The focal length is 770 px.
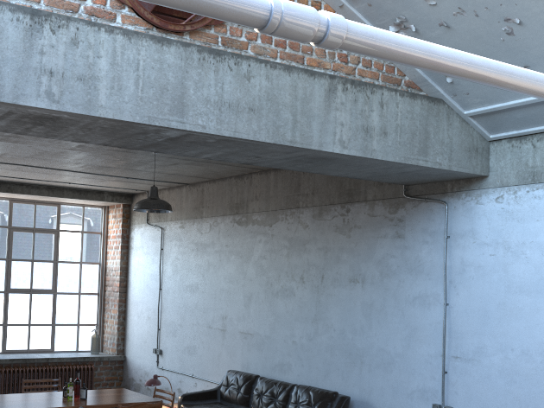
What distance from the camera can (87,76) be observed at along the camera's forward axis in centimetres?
533

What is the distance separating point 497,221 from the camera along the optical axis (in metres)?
7.61

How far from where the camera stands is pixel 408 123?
7.13m

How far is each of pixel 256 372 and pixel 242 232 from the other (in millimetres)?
2047

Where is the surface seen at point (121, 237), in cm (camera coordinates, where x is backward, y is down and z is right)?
(-1439, 63, -286)

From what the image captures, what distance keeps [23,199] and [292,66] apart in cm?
910

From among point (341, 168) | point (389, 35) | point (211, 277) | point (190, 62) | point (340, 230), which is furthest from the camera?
point (211, 277)

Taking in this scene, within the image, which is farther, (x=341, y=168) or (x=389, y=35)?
(x=341, y=168)

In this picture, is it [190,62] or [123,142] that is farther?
[123,142]

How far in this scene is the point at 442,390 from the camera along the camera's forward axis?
26.0 ft

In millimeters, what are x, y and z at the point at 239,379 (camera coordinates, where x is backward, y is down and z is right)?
(-10367, 2391, -442)

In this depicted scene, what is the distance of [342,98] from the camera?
21.9 ft

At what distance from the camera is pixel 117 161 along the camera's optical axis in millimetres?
10472

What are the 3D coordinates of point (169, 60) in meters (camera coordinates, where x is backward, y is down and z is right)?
(-5.72, -1.07, -0.76)

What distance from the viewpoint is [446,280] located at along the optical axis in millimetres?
8057

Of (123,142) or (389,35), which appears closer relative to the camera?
(389,35)

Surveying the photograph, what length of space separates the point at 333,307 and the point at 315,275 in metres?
0.54

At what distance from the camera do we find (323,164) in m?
7.28

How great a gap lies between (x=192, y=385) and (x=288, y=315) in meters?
2.80

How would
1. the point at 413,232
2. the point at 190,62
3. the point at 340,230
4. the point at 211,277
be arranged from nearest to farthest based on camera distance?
the point at 190,62, the point at 413,232, the point at 340,230, the point at 211,277

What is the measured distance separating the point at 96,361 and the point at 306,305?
5.67 m

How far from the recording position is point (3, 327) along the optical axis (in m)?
13.7

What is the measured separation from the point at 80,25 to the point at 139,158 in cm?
493
